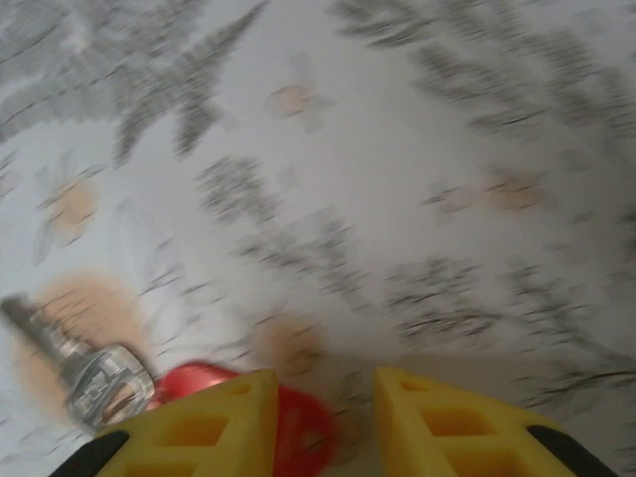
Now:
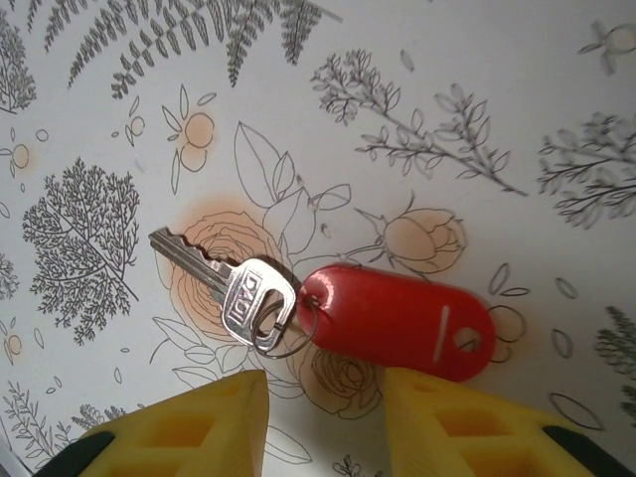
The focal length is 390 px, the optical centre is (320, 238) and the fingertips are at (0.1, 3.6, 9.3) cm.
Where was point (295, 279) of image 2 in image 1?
[156, 370]
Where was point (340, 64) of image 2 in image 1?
[229, 167]
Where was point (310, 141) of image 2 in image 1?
[192, 234]
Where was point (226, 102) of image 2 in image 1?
[113, 178]
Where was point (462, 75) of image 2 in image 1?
[337, 202]
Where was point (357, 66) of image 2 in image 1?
[245, 172]
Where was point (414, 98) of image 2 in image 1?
[294, 213]
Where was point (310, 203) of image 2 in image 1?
[183, 294]
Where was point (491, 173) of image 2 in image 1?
[351, 290]
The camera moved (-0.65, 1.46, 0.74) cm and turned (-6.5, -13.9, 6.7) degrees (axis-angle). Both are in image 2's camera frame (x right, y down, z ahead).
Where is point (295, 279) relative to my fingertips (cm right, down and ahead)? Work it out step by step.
Match in image 1: (156, 370)
Lens distortion: small
With the camera's turn undone = (156, 370) rotated by (6.5, 13.9, -6.7) degrees = (274, 327)
Disparity in y = 327 - 279 = 48 px
Pixels from centre = 327 - 238 = 89 px
Depth = (focal length * move down - pixels from centre * move ahead) / disparity = (390 * 1.46 - 89 * 0.74) / 48 = (569.4 - 65.86) / 48 = 503.54 / 48 = 10.5 cm
Right of the camera = (x - centre x) * depth / focal length = (295 - 320) * 10.5 / 390 = -0.7 cm
Down from the camera = (y - centre y) * depth / focal length = (279 - 238) * 10.5 / 390 = 1.1 cm
From the fingertips = (right, down, depth) - fingertips = (-0.7, 1.1, 10.5) - (0.1, 3.6, 9.3) = (-0.8, -2.5, 1.2) cm
If I closed now, would that point be between the fingertips? no
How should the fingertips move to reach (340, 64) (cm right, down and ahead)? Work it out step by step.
Match in image 1: (229, 167)
Lens distortion: small
With the camera's turn undone = (229, 167) rotated by (6.5, 13.9, -6.7) degrees = (314, 129)
Disparity in y = 129 - 64 = 65 px
Pixels from centre = 129 - 238 = -109 px
Depth = (focal length * move down - pixels from centre * move ahead) / disparity = (390 * 1.46 - (-109) * 0.74) / 65 = (569.4 - (-80.66)) / 65 = 650.06 / 65 = 10.0 cm
Right of the camera = (x - centre x) * depth / focal length = (340 - 320) * 10.0 / 390 = 0.5 cm
Down from the camera = (y - centre y) * depth / focal length = (64 - 238) * 10.0 / 390 = -4.5 cm
From the fingertips = (right, down, depth) - fingertips = (0.5, -4.5, 10.0) - (0.1, 3.6, 9.3) = (0.4, -8.1, 0.7) cm
If I closed now, would that point be between the fingertips? no
